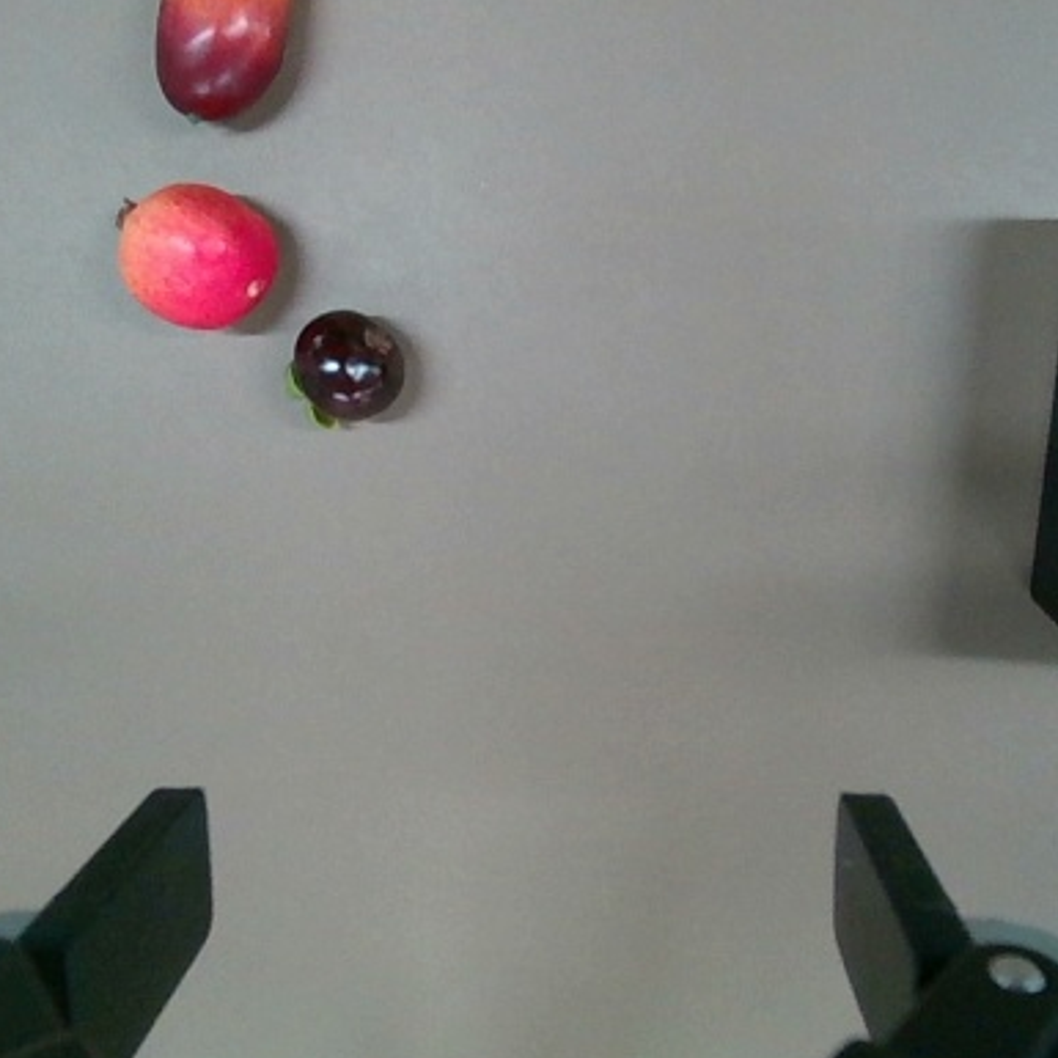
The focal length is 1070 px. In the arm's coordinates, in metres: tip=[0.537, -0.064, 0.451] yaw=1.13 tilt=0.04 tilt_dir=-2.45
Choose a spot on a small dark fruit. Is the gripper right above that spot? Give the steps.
Small dark fruit: at (344, 372)
Where the gripper would land: (599, 496)
Offset right in the image ≈ -0.132 m
Offset up in the image ≈ 0.075 m
Image right, in the arm's axes = (cos(yaw), sin(yaw)) = (cos(1.13), sin(1.13)) = (0.427, 0.904)
Image up, in the arm's axes = (-sin(yaw), cos(yaw)) = (-0.904, 0.427)
Move = offset right × image right + offset up × image up = -0.132 × (0.427, 0.904) + 0.075 × (-0.904, 0.427) = (-0.124, -0.087) m
Goal = tip + move = (0.537, -0.064) + (-0.124, -0.087) = (0.413, -0.151) m
Distance to move = √((-0.124)² + (-0.087)²) = 0.151 m
Lined up (within 0.02 m)? 0.151 ≥ 0.02, so no
